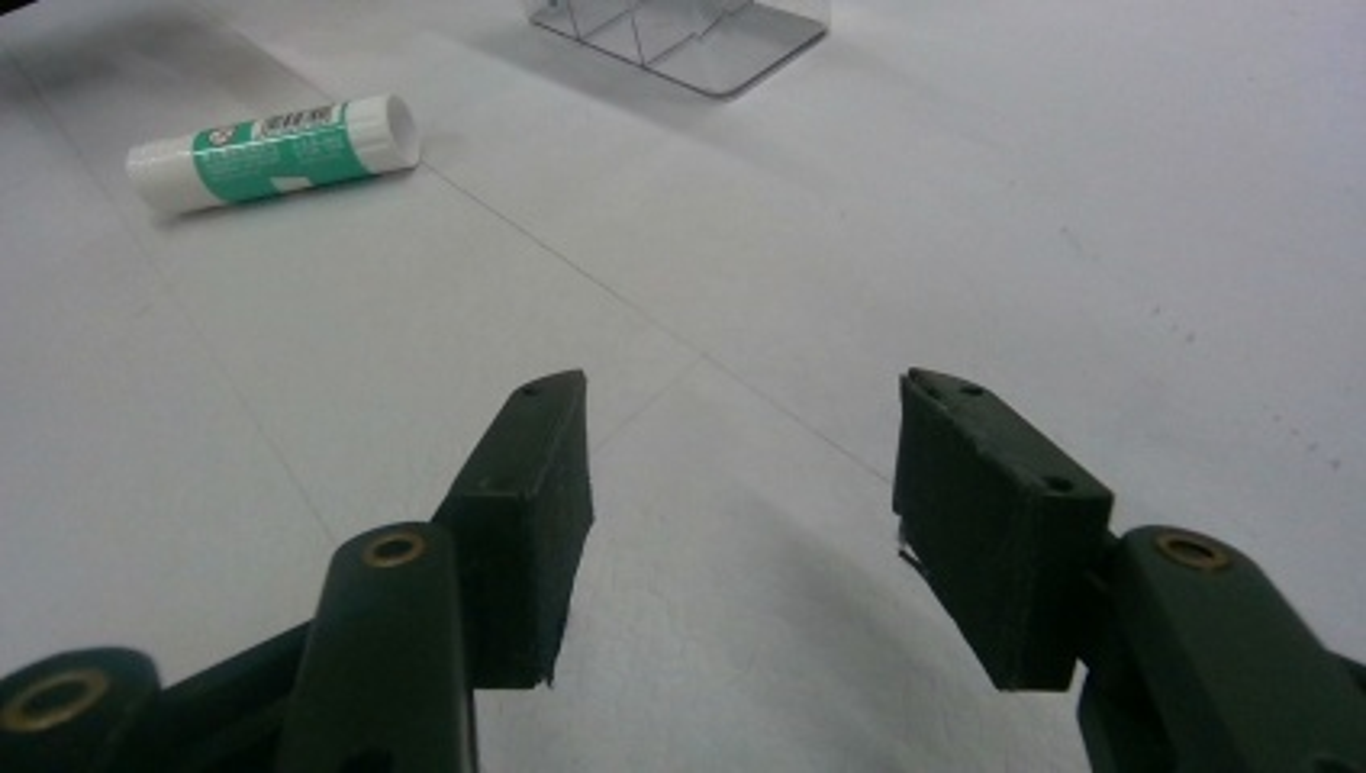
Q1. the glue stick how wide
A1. 25 mm

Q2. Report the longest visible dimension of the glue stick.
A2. 101 mm

